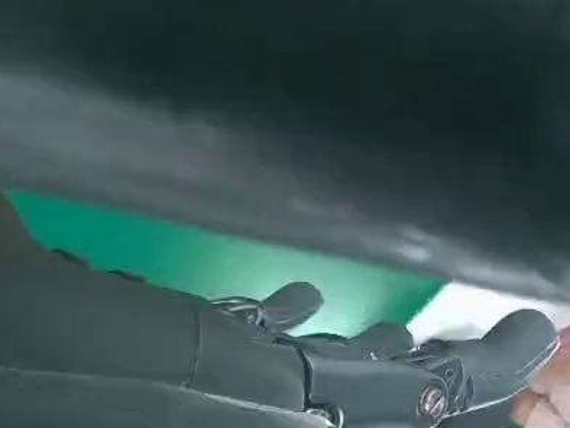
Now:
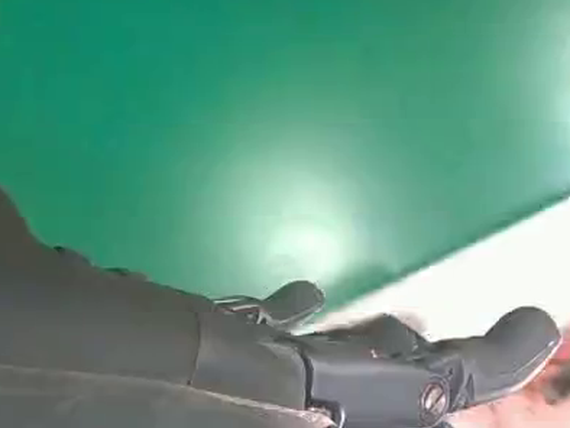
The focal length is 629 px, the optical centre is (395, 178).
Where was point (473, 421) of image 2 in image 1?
[539, 426]
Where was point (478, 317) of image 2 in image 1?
hidden
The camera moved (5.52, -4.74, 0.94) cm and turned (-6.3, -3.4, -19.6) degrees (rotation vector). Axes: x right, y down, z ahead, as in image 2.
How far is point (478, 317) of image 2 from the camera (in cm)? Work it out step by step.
In image 1: hidden, so can't triangulate
Depth by eye ≈ 99.2 cm
